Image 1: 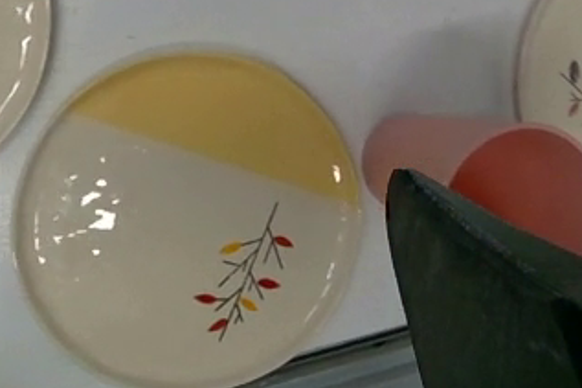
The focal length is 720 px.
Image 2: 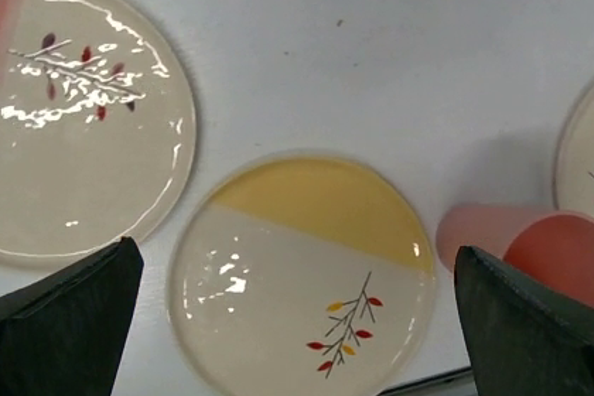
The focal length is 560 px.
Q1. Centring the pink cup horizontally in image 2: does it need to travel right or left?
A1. left

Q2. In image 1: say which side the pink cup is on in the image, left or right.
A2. right

